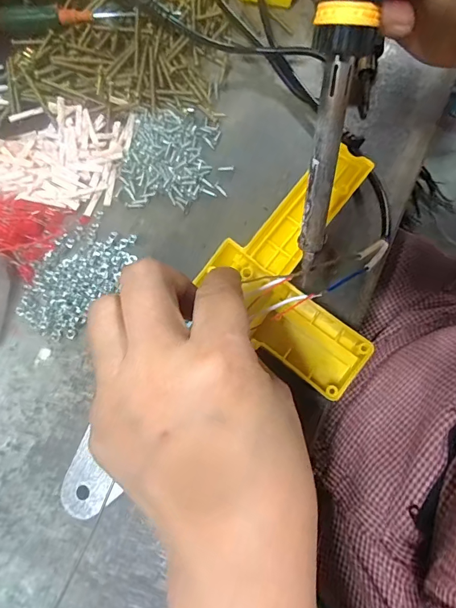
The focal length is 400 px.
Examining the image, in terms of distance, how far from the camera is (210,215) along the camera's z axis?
30.3cm

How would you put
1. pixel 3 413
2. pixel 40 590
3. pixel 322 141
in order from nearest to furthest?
pixel 322 141 → pixel 40 590 → pixel 3 413

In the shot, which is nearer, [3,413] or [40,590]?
[40,590]

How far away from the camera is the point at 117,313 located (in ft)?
0.49

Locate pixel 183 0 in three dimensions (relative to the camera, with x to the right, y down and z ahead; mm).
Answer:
(-38, -257, 340)

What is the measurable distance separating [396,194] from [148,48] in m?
0.23

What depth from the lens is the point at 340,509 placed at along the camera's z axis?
0.35 meters

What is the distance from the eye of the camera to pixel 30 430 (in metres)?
0.26

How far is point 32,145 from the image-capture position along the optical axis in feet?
1.04

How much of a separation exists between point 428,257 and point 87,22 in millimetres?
407

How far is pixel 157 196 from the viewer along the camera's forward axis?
30.7 centimetres

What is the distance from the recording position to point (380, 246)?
10.04 inches

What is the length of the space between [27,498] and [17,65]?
31.9 cm

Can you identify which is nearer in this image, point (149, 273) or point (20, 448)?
point (149, 273)

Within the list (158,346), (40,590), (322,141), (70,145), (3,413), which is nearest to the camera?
(158,346)

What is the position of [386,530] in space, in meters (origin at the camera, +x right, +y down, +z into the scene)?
(0.123, 0.176, 0.314)

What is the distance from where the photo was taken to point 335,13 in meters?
0.15

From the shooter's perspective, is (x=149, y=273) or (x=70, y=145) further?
(x=70, y=145)

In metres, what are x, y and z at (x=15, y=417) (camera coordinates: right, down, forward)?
(-0.139, 0.074, 0.263)

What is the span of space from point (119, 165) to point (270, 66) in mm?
155

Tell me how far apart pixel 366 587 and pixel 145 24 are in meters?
0.49

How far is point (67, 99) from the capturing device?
12.78 inches

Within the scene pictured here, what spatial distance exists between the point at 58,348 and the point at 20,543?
0.12 m
